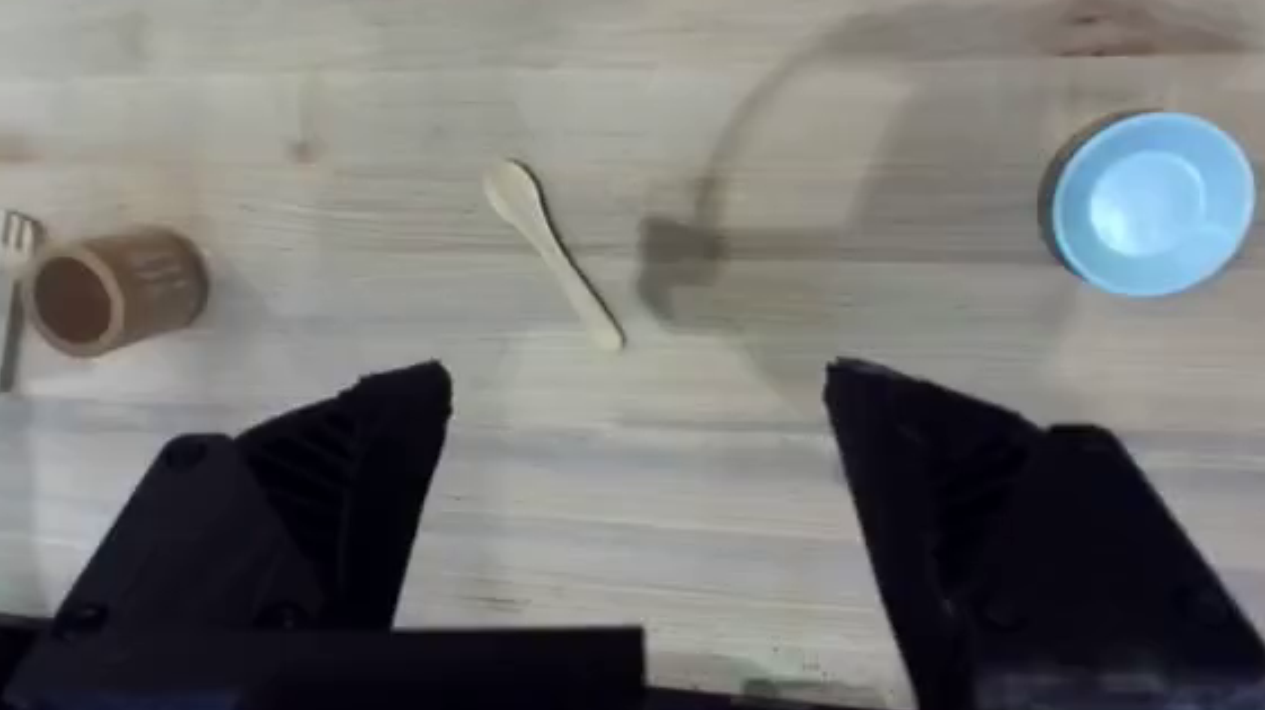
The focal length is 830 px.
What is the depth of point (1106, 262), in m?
0.37
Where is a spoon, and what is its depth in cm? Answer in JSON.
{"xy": [551, 251], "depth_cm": 41.4}
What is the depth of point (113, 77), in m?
0.44
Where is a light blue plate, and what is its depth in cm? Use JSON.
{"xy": [1146, 201], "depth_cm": 36.3}
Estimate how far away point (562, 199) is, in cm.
41.1
